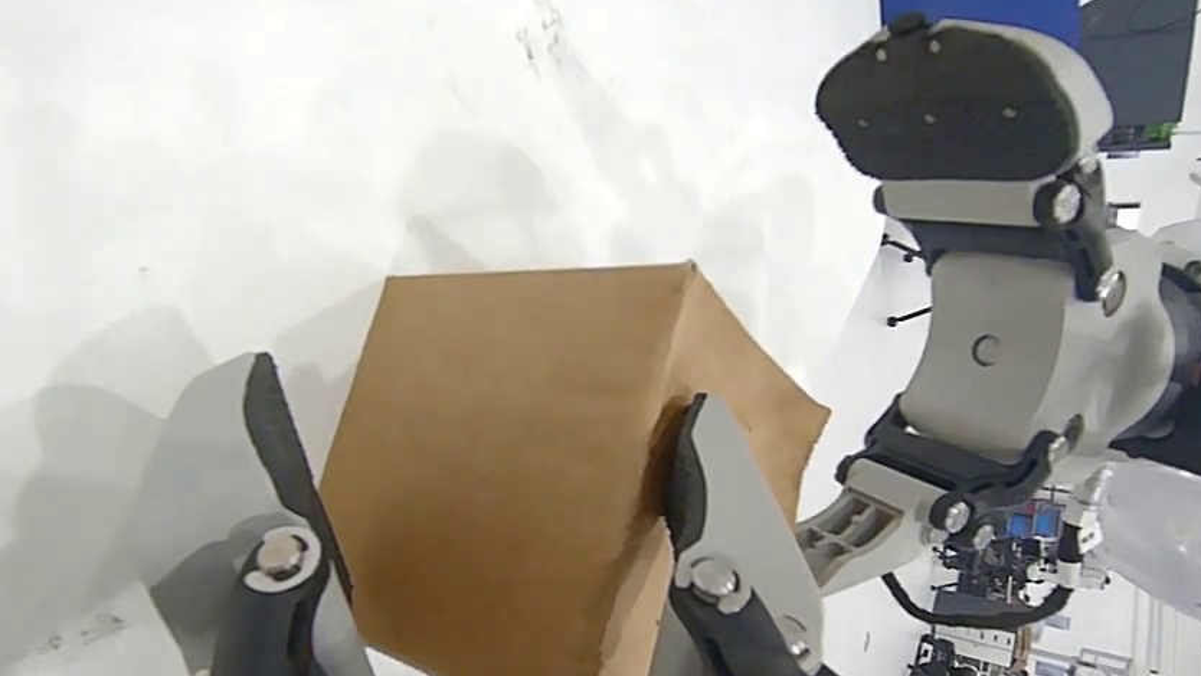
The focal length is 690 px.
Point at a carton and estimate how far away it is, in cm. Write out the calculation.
Position in the image: (510, 506)
Opposite edges: (394, 658), (669, 264)
Apparent span = √((669 - 394)² + (658 - 264)²) = 480 px
Physical span ≈ 9.0 cm
Depth = focal length × physical span / apparent span = 690 × 9.0 / 480 = 12.9 cm
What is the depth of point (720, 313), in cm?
13.2
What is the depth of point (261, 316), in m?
0.139
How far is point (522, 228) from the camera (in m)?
0.201
